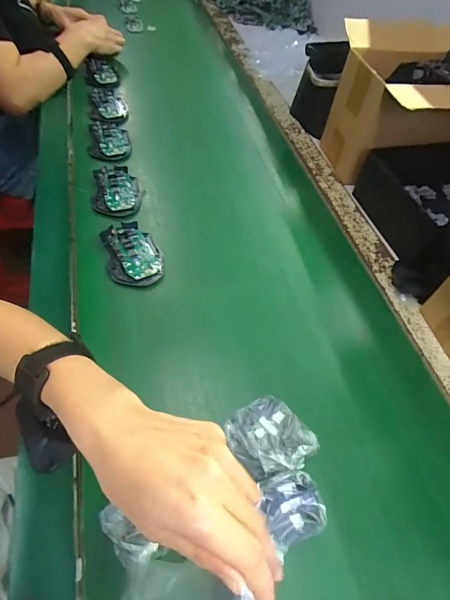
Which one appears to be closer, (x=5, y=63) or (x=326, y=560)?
(x=326, y=560)

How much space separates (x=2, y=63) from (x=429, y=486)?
3.389 feet

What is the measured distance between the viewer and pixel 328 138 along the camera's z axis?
28.31 inches

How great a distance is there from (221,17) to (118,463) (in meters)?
1.554

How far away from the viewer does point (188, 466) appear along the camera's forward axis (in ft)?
0.698

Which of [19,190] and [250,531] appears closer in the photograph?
[250,531]

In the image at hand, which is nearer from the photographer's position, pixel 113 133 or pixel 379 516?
pixel 379 516

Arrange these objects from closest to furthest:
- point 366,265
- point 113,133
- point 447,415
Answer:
point 447,415 → point 366,265 → point 113,133

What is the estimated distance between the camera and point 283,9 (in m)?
1.216

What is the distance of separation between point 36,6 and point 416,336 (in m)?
1.455

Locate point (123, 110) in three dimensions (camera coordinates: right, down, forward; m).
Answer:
(-0.231, -0.435, 0.838)

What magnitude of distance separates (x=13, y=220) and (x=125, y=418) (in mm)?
1109

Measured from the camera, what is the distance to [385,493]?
1.202 feet

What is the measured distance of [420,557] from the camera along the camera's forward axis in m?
0.334

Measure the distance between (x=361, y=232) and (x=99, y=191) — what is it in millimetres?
444

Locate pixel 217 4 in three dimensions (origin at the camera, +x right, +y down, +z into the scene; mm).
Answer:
(-29, -1179, 1460)

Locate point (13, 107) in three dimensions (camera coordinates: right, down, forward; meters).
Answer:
(-0.489, -0.445, 0.847)

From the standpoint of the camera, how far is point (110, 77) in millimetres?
950

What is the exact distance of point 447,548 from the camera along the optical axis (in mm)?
337

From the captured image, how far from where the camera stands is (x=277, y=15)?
1225 mm

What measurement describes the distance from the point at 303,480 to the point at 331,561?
0.280ft

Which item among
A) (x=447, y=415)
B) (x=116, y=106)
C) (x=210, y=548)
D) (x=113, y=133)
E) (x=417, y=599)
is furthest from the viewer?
(x=116, y=106)

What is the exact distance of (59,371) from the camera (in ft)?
0.920
